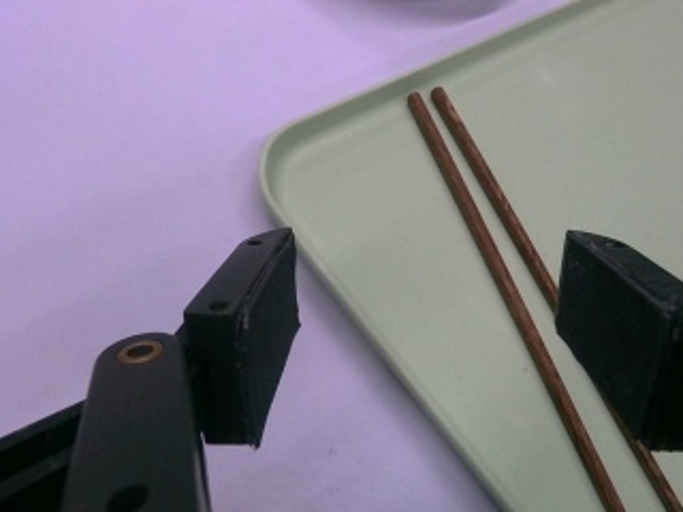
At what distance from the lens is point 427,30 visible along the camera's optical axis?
273mm

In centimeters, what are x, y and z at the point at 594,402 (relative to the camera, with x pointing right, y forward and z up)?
(10.0, 17.4, -5.8)

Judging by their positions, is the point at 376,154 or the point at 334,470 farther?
the point at 376,154

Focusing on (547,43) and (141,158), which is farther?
(547,43)

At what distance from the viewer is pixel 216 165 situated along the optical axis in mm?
207

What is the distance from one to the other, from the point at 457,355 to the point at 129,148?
16.2 cm

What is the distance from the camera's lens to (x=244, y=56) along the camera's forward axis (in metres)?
0.241

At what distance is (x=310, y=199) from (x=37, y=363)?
11.2 cm

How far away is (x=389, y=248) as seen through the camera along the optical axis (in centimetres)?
19.4

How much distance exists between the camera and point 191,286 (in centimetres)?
18.0

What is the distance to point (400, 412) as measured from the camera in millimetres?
168

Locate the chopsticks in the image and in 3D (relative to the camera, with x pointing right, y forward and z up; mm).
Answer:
[485, 257], at (63, 197, 0)

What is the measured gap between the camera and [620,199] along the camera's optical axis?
8.96 inches

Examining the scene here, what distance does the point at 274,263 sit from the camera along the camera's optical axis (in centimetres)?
9.1

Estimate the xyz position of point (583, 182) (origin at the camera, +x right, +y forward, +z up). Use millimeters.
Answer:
(125, 229, 38)

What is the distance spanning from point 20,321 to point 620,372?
18.1cm

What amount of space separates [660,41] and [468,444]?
0.316 m

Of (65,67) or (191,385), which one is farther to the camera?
(65,67)
